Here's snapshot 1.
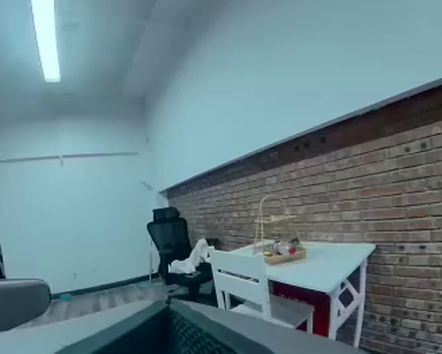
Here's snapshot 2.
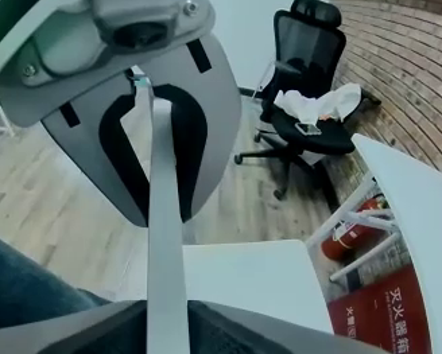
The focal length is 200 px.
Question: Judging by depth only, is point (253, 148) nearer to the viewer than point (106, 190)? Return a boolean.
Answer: false

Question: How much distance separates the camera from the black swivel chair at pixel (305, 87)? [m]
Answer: roughly 1.32 m

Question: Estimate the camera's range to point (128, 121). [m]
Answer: roughly 1.63 m

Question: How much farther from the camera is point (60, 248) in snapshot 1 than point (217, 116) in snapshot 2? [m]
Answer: 2.00 m

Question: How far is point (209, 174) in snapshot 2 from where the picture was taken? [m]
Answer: roughly 0.12 m

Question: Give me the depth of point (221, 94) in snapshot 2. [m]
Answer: roughly 0.10 m

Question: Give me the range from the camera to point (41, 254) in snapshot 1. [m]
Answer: roughly 1.93 m

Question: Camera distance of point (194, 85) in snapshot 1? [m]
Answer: roughly 2.05 m

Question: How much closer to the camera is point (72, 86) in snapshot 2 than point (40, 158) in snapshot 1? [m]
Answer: 2.10 m

